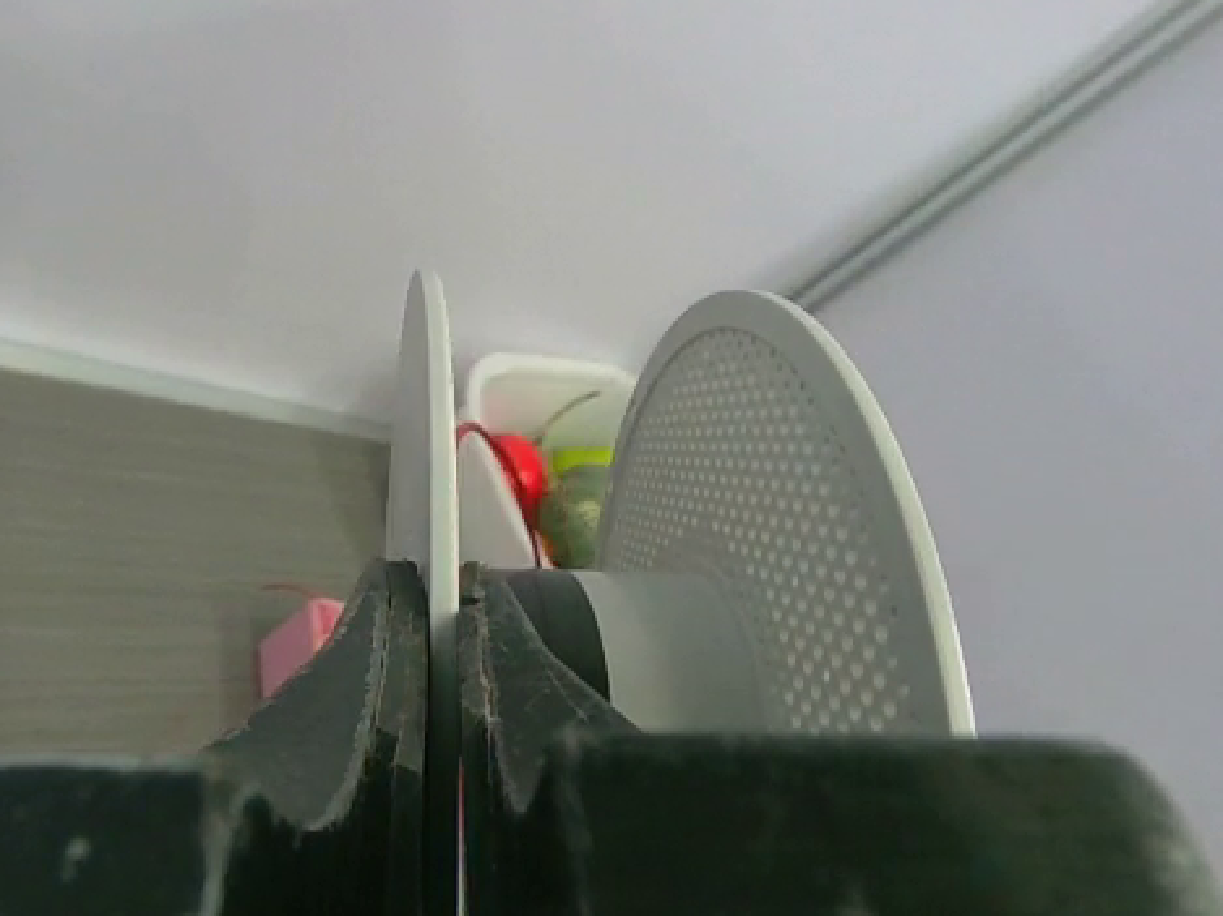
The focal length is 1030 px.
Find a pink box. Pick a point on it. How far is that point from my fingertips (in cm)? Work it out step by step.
Where the fingertips would meet: at (438, 587), depth: about 14.9 cm
Pink box: at (306, 625), depth: about 69.6 cm
Forward = object depth - fingertip depth = 69.6 - 14.9 = 54.7 cm
Right of the fingertips: about -10.2 cm
Down from the fingertips: about 9.2 cm
Total distance = sqrt(forward^2 + right^2 + down^2) = sqrt(54.7^2 + (-10.2)^2 + 9.2^2) = 56.4 cm
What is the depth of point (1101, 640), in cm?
80.1
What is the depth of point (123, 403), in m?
0.78
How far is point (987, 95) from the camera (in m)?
0.85
